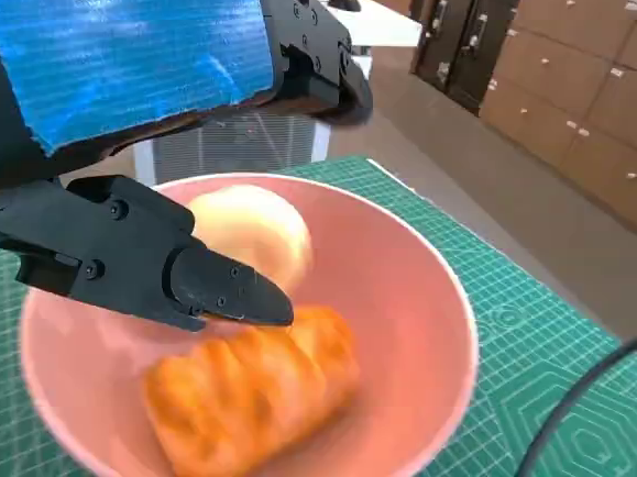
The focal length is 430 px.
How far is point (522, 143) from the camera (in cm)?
261.9
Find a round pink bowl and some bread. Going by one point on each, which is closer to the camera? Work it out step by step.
Round pink bowl: pixel (401, 298), depth ≈ 24.2 cm
Bread: pixel (227, 405), depth ≈ 18.0 cm
Compare the depths: 18.0 < 24.2
Closer to the camera: bread
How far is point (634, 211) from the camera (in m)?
2.009
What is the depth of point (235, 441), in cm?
17.2
